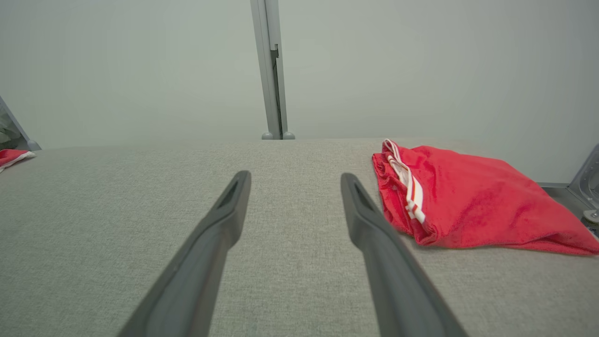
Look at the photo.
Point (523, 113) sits 62.6 centimetres from the camera.
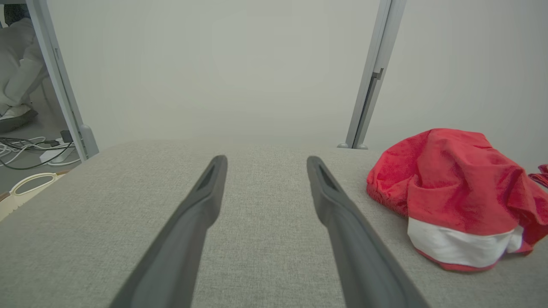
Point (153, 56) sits 63.3 centimetres from the camera.
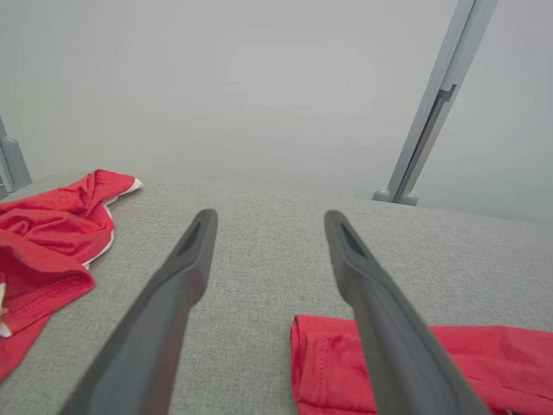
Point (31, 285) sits 20.5 centimetres from the camera.
